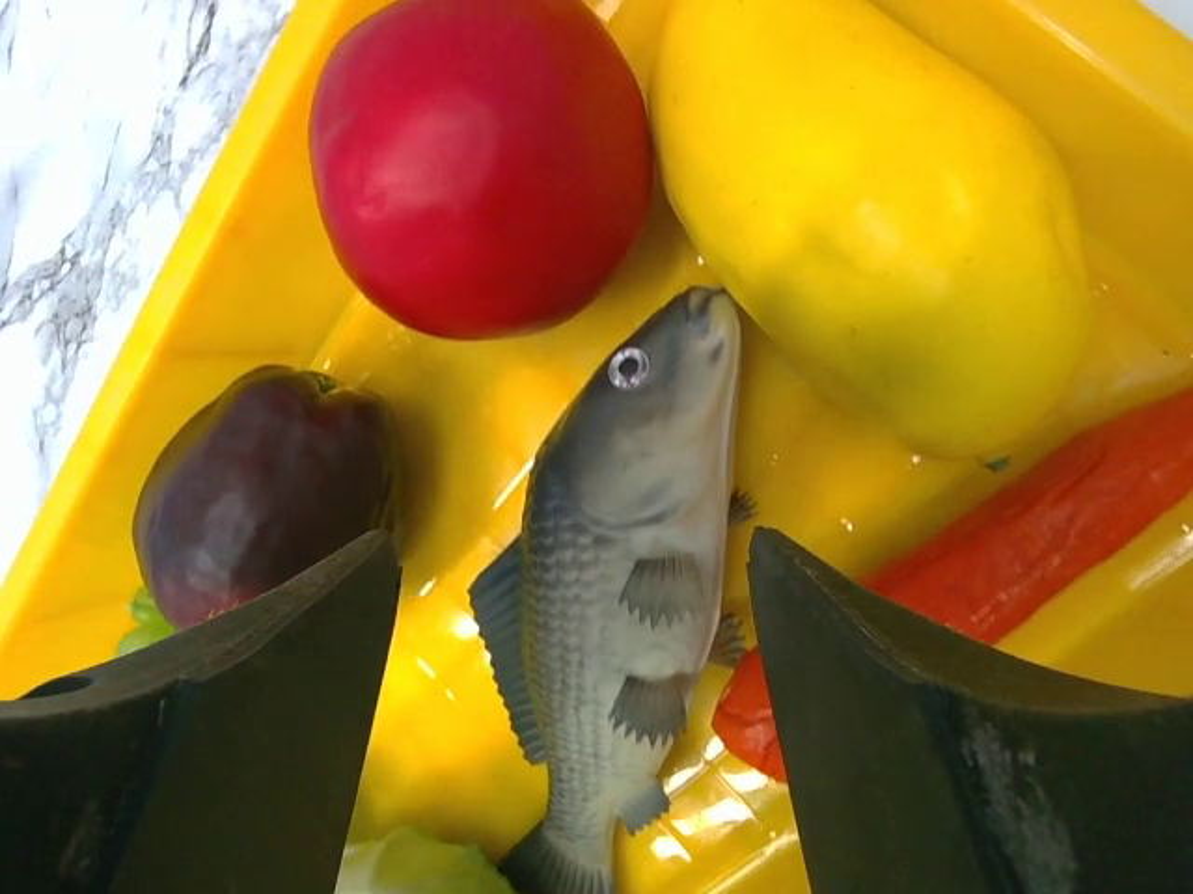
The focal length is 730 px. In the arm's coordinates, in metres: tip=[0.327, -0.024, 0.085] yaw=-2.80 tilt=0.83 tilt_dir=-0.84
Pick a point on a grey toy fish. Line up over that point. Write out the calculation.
Grey toy fish: at (603, 624)
Where the gripper would land: (623, 518)
Gap right in the picture ≈ -0.006 m
Gap up in the picture ≈ -0.028 m
Picture right, in the arm's axes = (cos(yaw), sin(yaw)) = (cos(-2.80), sin(-2.80)) = (-0.942, -0.335)
Picture up, in the arm's axes = (-sin(yaw), cos(yaw)) = (0.335, -0.942)
Move = gap right × picture right + gap up × picture up = -0.006 × (-0.942, -0.335) + (-0.028) × (0.335, -0.942) = (-0.004, 0.028) m
Target = tip + move = (0.327, -0.024) + (-0.004, 0.028) = (0.323, 0.004) m
Length of the move = √((-0.004)² + 0.028²) = 0.028 m
Lined up to begin with (within 0.02 m)? 0.028 ≥ 0.02, so no
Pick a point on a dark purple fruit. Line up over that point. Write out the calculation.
Dark purple fruit: at (274, 475)
Where the gripper would land: (623, 518)
Gap right in the picture ≈ -0.087 m
Gap up in the picture ≈ 0.010 m
Picture right, in the arm's axes = (cos(yaw), sin(yaw)) = (cos(-2.80), sin(-2.80)) = (-0.942, -0.335)
Picture up, in the arm's axes = (-sin(yaw), cos(yaw)) = (0.335, -0.942)
Move = gap right × picture right + gap up × picture up = -0.087 × (-0.942, -0.335) + 0.010 × (0.335, -0.942) = (0.085, 0.020) m
Target = tip + move = (0.327, -0.024) + (0.085, 0.020) = (0.412, -0.004) m
Length of the move = √(0.085² + 0.020²) = 0.087 m
Lined up to begin with (within 0.02 m)? 0.087 ≥ 0.02, so no
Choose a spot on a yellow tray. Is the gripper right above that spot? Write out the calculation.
Yellow tray: at (250, 289)
Where the gripper would land: (623, 518)
Gap right in the picture ≈ -0.106 m
Gap up in the picture ≈ 0.059 m
Picture right, in the arm's axes = (cos(yaw), sin(yaw)) = (cos(-2.80), sin(-2.80)) = (-0.942, -0.335)
Picture up, in the arm's axes = (-sin(yaw), cos(yaw)) = (0.335, -0.942)
Move = gap right × picture right + gap up × picture up = -0.106 × (-0.942, -0.335) + 0.059 × (0.335, -0.942) = (0.120, -0.020) m
Target = tip + move = (0.327, -0.024) + (0.120, -0.020) = (0.447, -0.044) m
Length of the move = √(0.120² + (-0.020)²) = 0.122 m
Lined up (within 0.02 m)? 0.122 ≥ 0.02, so no
